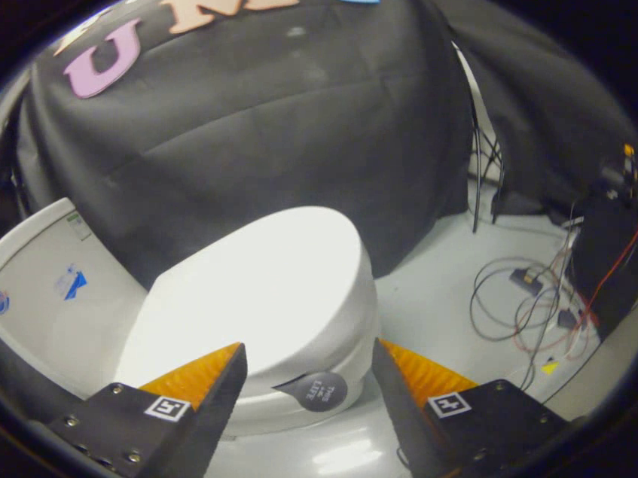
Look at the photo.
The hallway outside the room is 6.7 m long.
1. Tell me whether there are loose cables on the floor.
Yes, on the right.
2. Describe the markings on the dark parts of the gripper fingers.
Each finger has a small black-and-white square marker on it.
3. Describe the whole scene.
A white toilet with its lid down stands on a pale floor in front of dark draped sheeting, with large colourful letters fixed near the top. Two gripper fingers with orange inner parts reach in from the bottom, and loose cables lie on the floor to the right.
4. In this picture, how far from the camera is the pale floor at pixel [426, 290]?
about 25.1 inches
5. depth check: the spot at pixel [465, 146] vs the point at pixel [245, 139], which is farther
the spot at pixel [465, 146]
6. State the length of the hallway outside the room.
The hallway outside the room is 6.7 m long.
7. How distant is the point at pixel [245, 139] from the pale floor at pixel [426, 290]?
about 26.4 inches
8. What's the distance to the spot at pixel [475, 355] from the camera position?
about 16.0 inches
